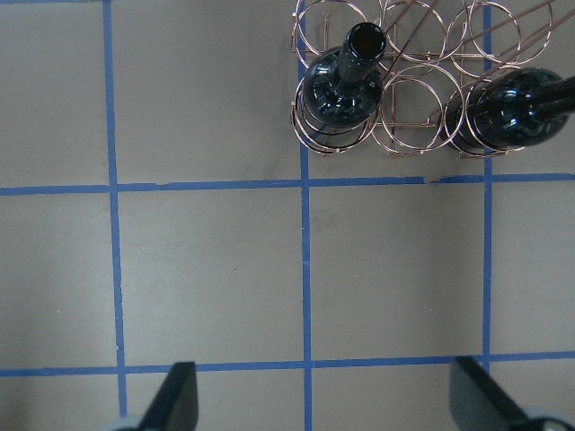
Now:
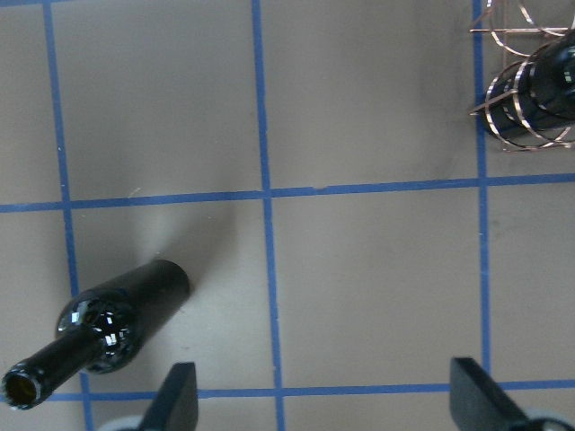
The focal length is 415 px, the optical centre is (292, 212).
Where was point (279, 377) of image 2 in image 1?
[122, 356]
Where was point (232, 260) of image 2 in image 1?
[79, 248]
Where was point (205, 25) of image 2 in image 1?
[59, 33]
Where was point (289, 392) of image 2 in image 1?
[131, 370]
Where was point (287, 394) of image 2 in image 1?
[128, 372]
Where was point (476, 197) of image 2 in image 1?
[299, 196]
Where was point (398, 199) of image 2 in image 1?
[231, 196]
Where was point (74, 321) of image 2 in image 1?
out of view
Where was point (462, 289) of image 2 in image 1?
[287, 277]
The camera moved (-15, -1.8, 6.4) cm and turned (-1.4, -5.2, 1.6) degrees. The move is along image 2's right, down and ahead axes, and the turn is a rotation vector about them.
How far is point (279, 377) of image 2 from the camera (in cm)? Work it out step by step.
Match in image 1: (122, 356)
Lens distortion: small
Without the rotation = (122, 356) rotated by (1.4, 5.2, -1.6) degrees = (169, 344)
Parallax in x = 169 - 279 = -110 px
Pixels from centre = 169 - 292 = -123 px
Depth = (focal length * move right - pixels from centre * move ahead) / parallax = (415 * (-15) - (-123) * 6.4) / (-110) = (-6225 - (-787.2)) / (-110) = -5437.8 / (-110) = 49.4 cm
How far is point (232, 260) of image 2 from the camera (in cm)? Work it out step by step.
Match in image 1: (79, 248)
Lens distortion: small
Without the rotation = (79, 248) rotated by (1.4, 5.2, -1.6) degrees = (126, 242)
Parallax in x = 126 - 232 = -106 px
Pixels from centre = 126 - 292 = -166 px
Depth = (focal length * move right - pixels from centre * move ahead) / parallax = (415 * (-15) - (-166) * 6.4) / (-106) = (-6225 - (-1062.4)) / (-106) = -5162.6 / (-106) = 48.7 cm
